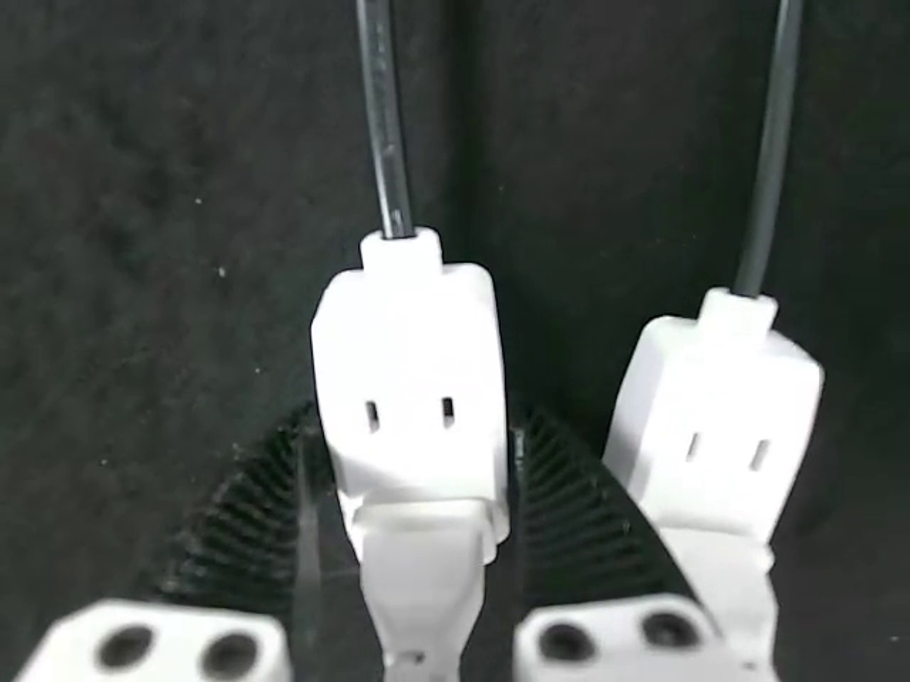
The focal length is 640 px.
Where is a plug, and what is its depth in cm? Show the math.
Position in the image: (718, 391)
Edge pixels: (686, 527), (744, 297)
Span in the image = sqrt((744 - 686)**2 + (527 - 297)**2) = 237 px
Actual span ~ 4.1 cm
Distance from the camera = focal length * actual span / span in the image = 640 * 4.1 / 237 = 11.1 cm
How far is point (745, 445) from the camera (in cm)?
10.9
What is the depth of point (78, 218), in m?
0.116
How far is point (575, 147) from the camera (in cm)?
11.5
